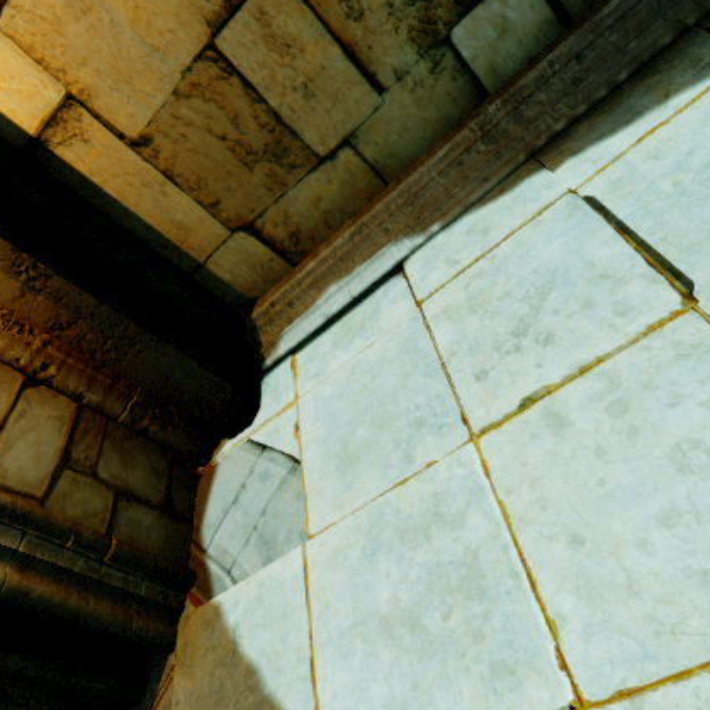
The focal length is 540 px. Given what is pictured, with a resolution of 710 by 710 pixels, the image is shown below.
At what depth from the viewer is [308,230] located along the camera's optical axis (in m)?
2.93

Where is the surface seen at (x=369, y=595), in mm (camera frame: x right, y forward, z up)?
(38, 1876, -793)

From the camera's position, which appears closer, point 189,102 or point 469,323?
point 469,323

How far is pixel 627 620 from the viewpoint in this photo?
139cm

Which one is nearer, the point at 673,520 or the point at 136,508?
the point at 673,520

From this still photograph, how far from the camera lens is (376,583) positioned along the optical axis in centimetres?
188

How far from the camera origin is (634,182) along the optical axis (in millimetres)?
2100

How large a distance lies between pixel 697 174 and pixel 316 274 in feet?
5.72

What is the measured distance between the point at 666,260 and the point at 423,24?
1.45 meters

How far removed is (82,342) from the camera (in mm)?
2463

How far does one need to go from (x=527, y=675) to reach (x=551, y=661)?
7 centimetres

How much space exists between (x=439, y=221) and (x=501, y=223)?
35cm

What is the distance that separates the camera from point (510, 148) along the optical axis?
2.55 m

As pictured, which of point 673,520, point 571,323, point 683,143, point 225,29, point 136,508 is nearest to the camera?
point 673,520

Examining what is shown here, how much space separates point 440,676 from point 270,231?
2.16m

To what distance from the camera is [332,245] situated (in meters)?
2.91

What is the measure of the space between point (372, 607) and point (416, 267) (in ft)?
5.03

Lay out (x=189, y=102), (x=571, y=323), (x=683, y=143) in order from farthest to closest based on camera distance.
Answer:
(x=189, y=102)
(x=683, y=143)
(x=571, y=323)

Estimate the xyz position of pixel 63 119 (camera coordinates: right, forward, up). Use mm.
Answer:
(-1364, 2364, 1101)

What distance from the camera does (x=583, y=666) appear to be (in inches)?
55.0

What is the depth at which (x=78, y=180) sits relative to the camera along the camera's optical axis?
8.39ft

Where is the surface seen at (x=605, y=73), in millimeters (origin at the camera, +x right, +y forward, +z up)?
(1076, 2387, 1227)

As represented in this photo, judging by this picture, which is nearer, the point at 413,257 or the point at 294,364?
the point at 413,257
